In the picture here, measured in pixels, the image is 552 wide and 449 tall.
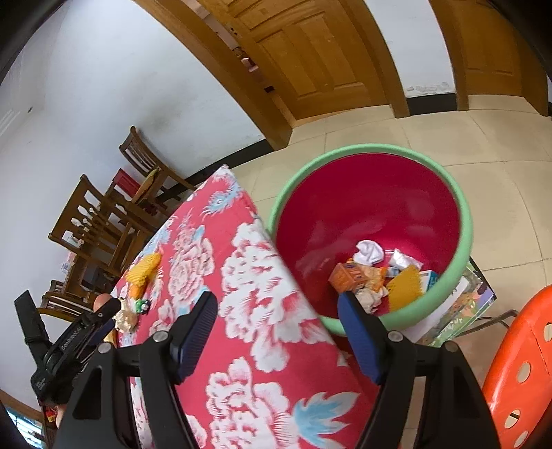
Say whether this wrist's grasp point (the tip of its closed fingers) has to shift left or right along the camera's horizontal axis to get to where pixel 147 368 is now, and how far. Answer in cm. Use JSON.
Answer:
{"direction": "left", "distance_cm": 4.6}

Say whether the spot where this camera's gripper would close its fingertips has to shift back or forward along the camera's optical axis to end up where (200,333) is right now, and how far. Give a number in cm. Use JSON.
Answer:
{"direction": "back", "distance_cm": 4.2}

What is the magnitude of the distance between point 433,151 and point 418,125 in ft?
0.82

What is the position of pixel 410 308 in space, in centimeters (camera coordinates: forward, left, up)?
(13.2, -10.2, -5.2)

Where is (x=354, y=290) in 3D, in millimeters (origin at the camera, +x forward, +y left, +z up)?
(353, -139, -90)

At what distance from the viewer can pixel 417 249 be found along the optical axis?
348 mm

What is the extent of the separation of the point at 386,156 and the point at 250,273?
0.767 ft

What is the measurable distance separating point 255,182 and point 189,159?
0.79 m

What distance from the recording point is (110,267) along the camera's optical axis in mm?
964

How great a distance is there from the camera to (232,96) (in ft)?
3.61

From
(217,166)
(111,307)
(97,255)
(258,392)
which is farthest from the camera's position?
(217,166)

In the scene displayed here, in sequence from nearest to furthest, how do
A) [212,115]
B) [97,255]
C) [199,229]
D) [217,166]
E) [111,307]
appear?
[111,307] → [199,229] → [97,255] → [212,115] → [217,166]

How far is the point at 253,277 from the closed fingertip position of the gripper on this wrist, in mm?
98

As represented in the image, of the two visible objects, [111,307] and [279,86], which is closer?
[111,307]

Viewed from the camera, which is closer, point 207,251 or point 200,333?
point 200,333

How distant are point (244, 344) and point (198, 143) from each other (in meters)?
1.73

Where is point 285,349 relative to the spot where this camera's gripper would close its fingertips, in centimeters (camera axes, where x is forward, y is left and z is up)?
(3.4, -0.6, -5.6)

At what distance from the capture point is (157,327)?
0.28 meters

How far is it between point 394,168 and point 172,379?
31.7cm

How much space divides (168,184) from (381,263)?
221.2cm

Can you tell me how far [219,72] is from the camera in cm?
94.1

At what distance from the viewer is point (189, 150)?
5.271 feet

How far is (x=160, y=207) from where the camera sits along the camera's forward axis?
1606 mm

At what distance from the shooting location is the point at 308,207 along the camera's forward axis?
316mm

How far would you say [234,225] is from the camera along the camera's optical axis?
0.961 feet

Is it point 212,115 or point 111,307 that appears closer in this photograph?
point 111,307

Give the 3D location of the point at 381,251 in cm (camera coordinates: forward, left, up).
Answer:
(40.0, -21.7, -2.4)
